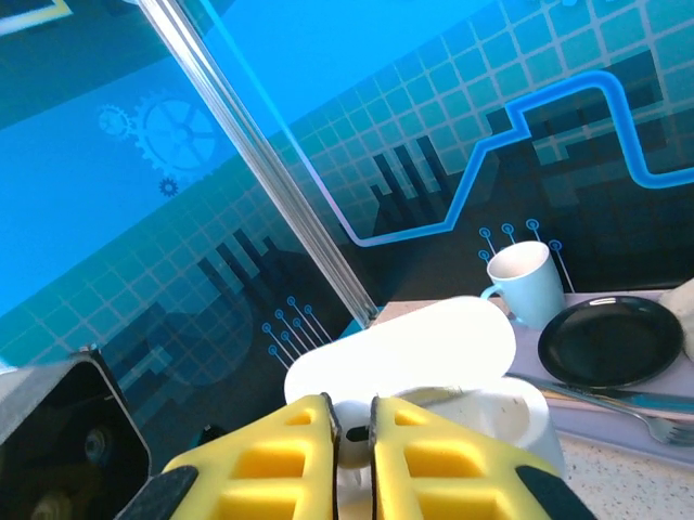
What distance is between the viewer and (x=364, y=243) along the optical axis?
0.819 m

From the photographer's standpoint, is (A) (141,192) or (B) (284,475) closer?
(B) (284,475)

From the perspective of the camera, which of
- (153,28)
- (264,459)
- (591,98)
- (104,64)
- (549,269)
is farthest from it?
(153,28)

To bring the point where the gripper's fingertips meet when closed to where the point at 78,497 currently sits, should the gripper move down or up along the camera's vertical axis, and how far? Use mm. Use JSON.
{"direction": "down", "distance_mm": 18}

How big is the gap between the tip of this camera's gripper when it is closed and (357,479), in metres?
0.016

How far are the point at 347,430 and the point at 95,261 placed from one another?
626 millimetres

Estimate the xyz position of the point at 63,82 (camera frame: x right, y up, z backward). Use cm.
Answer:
(-41.1, 26.2, -60.6)

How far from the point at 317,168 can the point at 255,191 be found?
5.06 inches

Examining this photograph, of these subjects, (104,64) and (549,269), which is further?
(104,64)

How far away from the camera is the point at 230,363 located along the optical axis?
28.67 inches

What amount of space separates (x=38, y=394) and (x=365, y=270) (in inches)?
30.95

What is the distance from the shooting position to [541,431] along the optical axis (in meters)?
0.088

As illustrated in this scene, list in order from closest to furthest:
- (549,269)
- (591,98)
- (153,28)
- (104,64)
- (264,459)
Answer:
1. (264,459)
2. (591,98)
3. (549,269)
4. (104,64)
5. (153,28)

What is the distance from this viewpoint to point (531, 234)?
60.2 centimetres

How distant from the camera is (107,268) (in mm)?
620

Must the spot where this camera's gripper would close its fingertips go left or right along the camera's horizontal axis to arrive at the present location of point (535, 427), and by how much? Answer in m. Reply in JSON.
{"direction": "right", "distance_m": 0.038}

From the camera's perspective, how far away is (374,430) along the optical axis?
0.075 metres

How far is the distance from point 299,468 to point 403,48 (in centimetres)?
56.9

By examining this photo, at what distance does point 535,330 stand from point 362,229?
35.2cm

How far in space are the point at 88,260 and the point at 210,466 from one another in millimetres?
648

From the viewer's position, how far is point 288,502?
55mm

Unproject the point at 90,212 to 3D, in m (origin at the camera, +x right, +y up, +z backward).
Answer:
(-0.376, 0.075, -0.613)

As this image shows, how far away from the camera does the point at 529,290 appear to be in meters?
0.547

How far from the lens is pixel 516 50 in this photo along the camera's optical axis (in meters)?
0.470

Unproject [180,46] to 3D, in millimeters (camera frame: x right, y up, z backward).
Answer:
(-283, 368, -708)

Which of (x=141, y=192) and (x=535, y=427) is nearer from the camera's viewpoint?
(x=535, y=427)

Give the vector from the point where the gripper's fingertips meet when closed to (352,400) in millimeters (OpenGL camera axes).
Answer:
(0, 0, -15)
